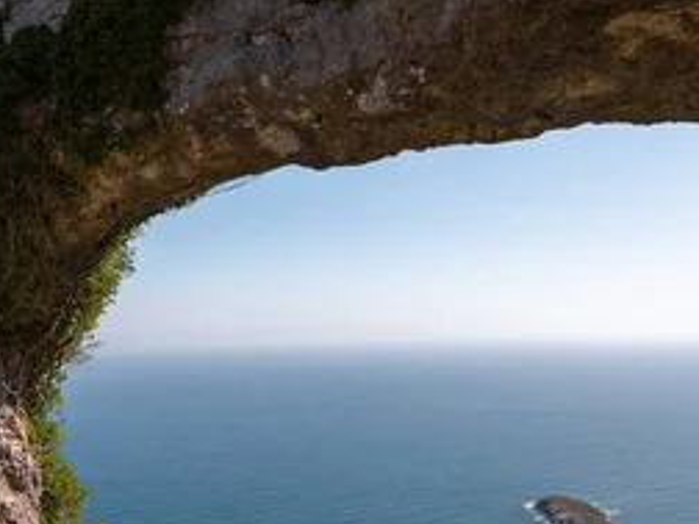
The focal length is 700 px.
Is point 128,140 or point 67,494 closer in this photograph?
point 128,140

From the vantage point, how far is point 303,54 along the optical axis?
10773mm

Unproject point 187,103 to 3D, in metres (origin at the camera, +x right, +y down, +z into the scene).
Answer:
(-2.86, -2.72, 11.83)

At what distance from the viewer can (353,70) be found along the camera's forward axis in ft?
33.6

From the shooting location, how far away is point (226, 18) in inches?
451

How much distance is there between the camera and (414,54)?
9.61 meters

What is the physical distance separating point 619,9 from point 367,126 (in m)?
3.86

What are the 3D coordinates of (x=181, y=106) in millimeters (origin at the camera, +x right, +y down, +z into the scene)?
(-2964, -2689, 11867)

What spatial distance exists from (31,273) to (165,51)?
618 centimetres

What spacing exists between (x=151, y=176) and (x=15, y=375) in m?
6.70

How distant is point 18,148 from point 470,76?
29.6 ft

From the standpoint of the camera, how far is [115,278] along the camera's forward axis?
1759cm

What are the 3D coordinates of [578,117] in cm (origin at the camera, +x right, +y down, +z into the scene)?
(320, -209, 1063)

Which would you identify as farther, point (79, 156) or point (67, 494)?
point (67, 494)

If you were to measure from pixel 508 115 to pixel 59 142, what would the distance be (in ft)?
27.1

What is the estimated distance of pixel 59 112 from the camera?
508 inches

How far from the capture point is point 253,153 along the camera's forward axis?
40.7 feet

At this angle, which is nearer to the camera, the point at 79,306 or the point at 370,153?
the point at 370,153

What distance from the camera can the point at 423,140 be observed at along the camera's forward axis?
11103 mm

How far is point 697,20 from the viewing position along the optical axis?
8428mm

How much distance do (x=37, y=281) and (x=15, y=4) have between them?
19.7ft
